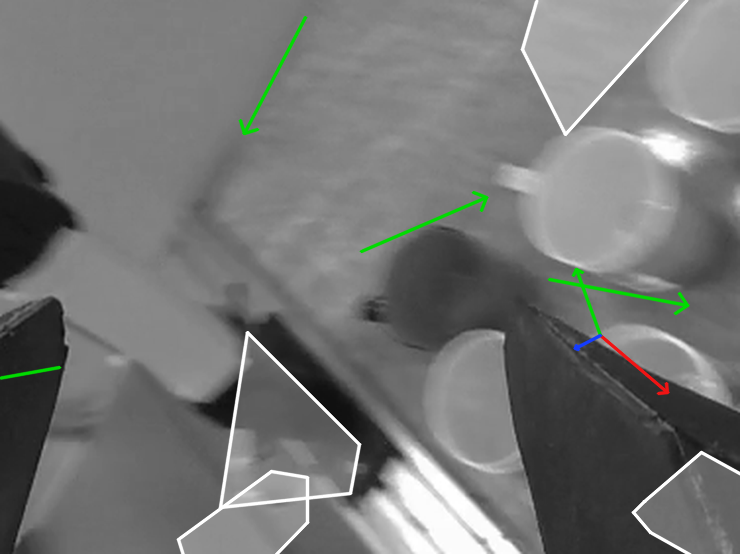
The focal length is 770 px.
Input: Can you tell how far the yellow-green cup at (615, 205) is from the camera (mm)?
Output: approx. 469 mm
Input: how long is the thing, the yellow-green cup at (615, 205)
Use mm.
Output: approx. 129 mm
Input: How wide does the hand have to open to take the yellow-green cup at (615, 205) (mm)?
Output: approx. 76 mm
